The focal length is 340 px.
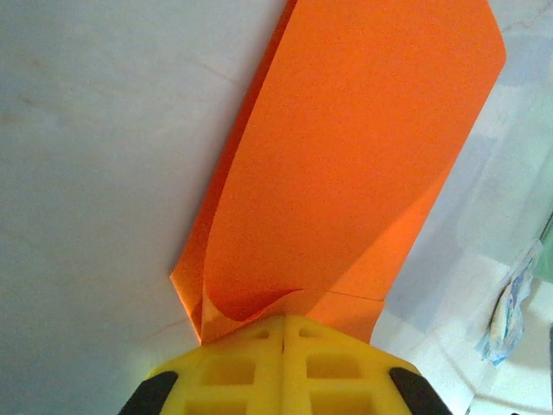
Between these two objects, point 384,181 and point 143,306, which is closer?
point 143,306

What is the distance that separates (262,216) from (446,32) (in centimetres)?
7.4

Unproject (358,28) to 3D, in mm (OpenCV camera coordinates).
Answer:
(17, -38, 72)

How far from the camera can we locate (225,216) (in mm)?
67

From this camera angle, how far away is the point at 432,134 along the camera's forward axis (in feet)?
0.360

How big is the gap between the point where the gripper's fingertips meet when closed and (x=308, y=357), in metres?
0.025

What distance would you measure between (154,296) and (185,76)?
39 mm

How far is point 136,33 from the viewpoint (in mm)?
45

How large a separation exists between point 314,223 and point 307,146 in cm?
2.1

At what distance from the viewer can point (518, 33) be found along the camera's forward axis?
13.6 centimetres

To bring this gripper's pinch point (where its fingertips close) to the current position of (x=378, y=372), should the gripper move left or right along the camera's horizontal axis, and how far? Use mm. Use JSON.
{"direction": "right", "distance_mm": 17}

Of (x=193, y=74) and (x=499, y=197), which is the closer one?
(x=193, y=74)

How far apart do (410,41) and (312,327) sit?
0.247 feet

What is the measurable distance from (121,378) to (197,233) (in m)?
0.031

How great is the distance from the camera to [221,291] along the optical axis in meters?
0.073

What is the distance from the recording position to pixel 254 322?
0.084 m

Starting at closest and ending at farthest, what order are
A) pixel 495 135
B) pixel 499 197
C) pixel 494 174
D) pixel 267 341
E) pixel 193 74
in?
1. pixel 193 74
2. pixel 267 341
3. pixel 495 135
4. pixel 494 174
5. pixel 499 197

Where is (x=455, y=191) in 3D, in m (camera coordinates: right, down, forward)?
(0.080, -0.007, 0.152)

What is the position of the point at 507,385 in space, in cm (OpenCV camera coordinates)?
(40.1, 31.0, 58.5)

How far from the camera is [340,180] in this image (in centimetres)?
8.8

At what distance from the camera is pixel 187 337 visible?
0.072 m

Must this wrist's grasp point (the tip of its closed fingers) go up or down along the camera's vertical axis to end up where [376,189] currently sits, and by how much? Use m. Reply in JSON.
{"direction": "up", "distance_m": 0.040}

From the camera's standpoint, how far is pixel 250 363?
70 millimetres

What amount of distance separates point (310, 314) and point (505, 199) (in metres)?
0.190

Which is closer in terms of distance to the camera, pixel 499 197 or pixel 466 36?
pixel 466 36

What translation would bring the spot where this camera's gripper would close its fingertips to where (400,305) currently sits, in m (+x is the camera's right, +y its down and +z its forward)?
(0.055, 0.011, 0.062)

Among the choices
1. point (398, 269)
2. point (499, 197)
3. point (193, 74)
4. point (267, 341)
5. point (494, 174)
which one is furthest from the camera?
point (499, 197)
